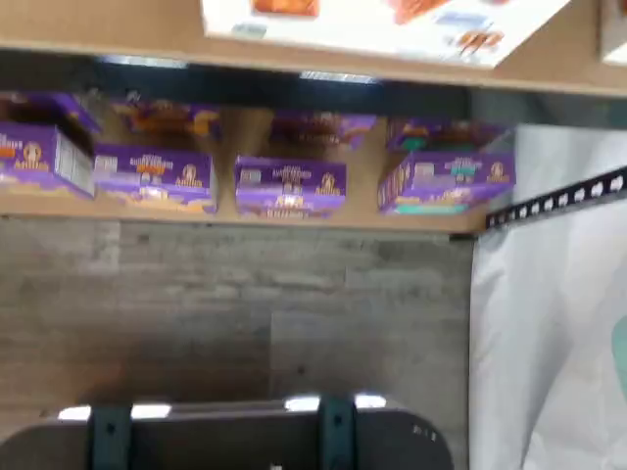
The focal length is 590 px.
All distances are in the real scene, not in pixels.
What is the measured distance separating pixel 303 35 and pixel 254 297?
75.7cm

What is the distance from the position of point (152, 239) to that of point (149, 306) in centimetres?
11.1

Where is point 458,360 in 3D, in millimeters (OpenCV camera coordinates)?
(236, 200, 1028)

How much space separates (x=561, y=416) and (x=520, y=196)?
359mm

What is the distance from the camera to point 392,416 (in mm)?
671

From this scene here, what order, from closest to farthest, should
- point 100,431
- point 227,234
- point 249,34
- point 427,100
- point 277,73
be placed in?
point 249,34
point 277,73
point 427,100
point 100,431
point 227,234

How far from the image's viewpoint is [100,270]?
0.968 metres

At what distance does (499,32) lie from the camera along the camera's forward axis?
25.4 centimetres

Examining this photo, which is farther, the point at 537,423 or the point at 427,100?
the point at 537,423

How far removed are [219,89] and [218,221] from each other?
2.050 ft

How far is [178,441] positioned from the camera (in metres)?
0.641

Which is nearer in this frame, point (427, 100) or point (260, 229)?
point (427, 100)

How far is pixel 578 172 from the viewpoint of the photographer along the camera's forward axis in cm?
101.4

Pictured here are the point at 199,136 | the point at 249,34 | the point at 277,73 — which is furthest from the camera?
the point at 199,136

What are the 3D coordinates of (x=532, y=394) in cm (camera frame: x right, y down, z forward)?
(35.3, 24.8, 99.5)

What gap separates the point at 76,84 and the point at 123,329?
2.344 feet

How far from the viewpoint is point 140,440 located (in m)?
0.634

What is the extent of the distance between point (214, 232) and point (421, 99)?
0.716 metres

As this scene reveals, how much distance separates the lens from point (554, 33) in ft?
0.979

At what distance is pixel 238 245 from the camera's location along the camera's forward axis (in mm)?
998

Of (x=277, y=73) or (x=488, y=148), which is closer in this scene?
(x=277, y=73)

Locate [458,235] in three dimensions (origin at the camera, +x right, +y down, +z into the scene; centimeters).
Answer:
(24.2, -1.8, 104.1)

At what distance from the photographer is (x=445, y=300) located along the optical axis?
1.035m
